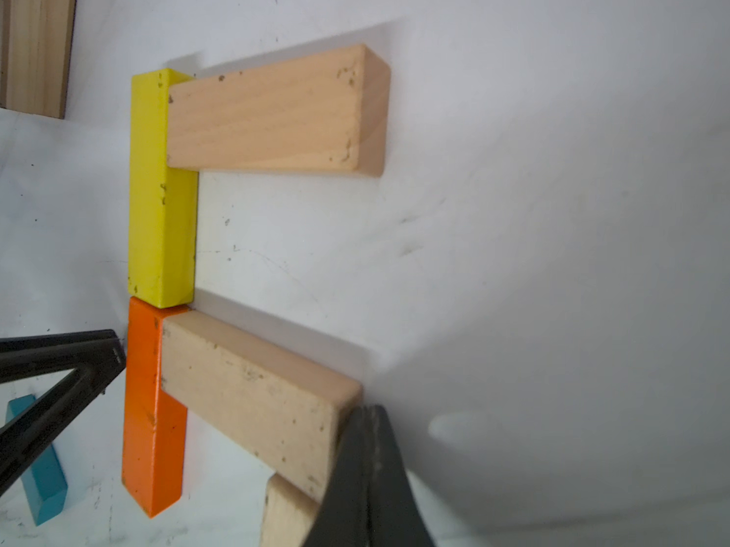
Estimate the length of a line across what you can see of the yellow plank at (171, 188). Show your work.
Actual size ~ 2.8 cm
Endpoints: (129, 187), (197, 189)
Size in the image = sqrt((197 - 129)**2 + (189 - 187)**2) = 68 px
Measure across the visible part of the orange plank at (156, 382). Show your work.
Actual size ~ 8.8 cm
Endpoints: (151, 516), (159, 309)
Size in the image = sqrt((159 - 151)**2 + (516 - 309)**2) = 207 px
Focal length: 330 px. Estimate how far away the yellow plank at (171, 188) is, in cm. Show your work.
Depth = focal length * actual size / size in the image = 330 * 2.8 / 68 = 13.6 cm
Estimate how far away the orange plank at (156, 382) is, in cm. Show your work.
Depth = focal length * actual size / size in the image = 330 * 8.8 / 207 = 14.0 cm
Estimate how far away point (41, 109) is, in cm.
20.5
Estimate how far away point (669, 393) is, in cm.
6.3
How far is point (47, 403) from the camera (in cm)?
15.3
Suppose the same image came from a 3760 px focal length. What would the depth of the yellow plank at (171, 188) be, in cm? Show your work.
Depth = focal length * actual size / size in the image = 3760 * 2.8 / 68 = 154.8 cm
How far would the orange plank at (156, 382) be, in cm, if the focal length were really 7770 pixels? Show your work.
Depth = focal length * actual size / size in the image = 7770 * 8.8 / 207 = 330.3 cm
